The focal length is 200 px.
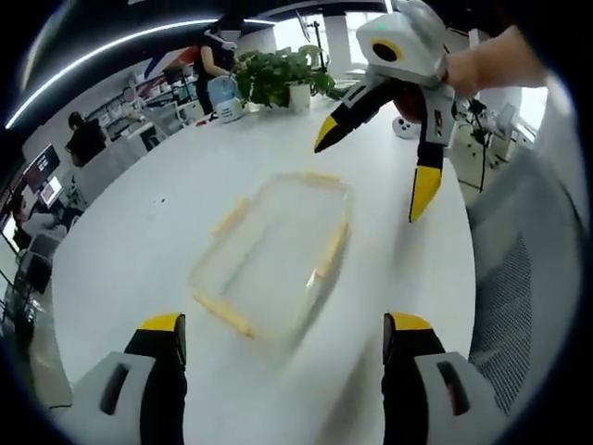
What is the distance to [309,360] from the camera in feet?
0.50

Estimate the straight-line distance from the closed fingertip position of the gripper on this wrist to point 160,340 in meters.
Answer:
0.08

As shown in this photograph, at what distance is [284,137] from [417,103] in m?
0.39

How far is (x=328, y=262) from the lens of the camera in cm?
14.9

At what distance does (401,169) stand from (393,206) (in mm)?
121

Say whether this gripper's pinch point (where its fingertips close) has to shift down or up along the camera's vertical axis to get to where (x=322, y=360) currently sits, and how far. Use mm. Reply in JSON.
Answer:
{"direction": "down", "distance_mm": 78}

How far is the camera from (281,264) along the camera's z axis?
234 millimetres

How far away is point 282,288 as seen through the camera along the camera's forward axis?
0.21m

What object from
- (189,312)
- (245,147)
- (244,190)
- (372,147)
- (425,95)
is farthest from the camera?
(245,147)

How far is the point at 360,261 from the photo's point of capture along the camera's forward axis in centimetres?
22.1

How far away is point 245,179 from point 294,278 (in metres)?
0.24

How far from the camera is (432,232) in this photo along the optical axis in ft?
0.75

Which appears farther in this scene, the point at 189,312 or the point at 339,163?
the point at 339,163

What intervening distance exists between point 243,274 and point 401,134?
1.670 feet

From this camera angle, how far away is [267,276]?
22.5 centimetres

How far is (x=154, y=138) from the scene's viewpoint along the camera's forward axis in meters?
2.09

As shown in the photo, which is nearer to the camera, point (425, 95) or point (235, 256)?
point (425, 95)

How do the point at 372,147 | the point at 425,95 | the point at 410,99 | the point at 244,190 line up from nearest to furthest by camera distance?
the point at 425,95 → the point at 410,99 → the point at 244,190 → the point at 372,147

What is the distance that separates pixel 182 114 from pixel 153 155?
234.8 cm

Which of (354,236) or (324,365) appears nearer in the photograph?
(324,365)

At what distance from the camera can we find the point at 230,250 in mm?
258

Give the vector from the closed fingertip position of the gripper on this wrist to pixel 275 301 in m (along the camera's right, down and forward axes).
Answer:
(-0.016, 0.033, 0.077)

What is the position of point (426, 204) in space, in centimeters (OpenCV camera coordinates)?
(11.2, -1.7, 13.6)

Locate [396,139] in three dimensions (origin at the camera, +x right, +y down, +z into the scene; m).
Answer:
(0.275, -0.226, 0.434)

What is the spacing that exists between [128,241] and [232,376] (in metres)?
0.35

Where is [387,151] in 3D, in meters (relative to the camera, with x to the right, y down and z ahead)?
(0.218, -0.167, 0.390)

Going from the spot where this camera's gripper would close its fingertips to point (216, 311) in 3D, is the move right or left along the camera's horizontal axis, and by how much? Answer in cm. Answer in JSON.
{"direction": "left", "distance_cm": 5.6}
